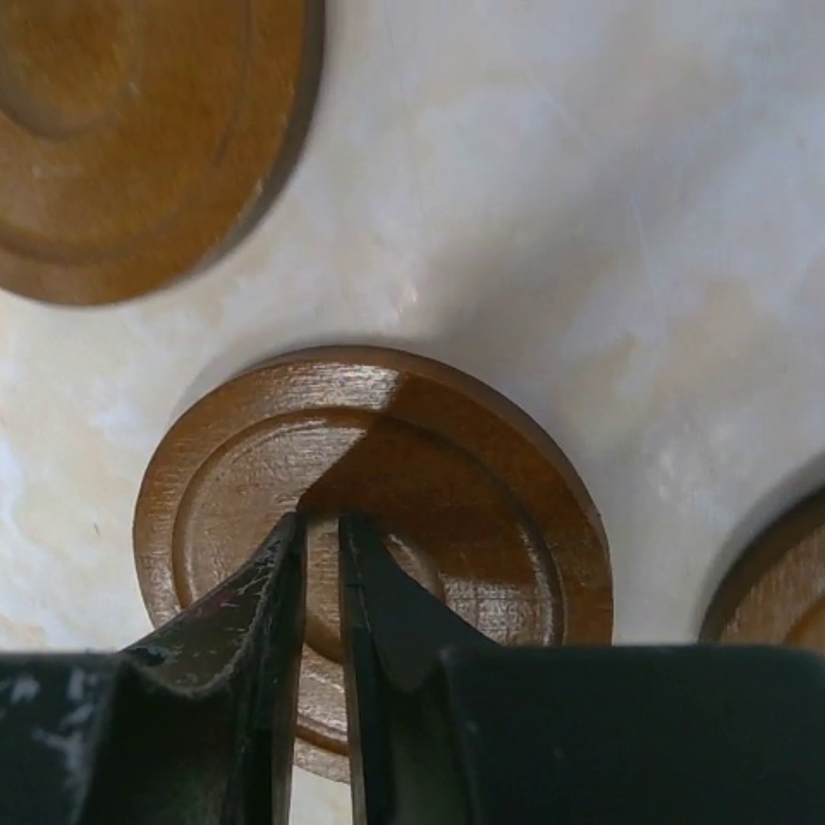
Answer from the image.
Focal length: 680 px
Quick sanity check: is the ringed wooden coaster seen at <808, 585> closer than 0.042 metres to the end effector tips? no
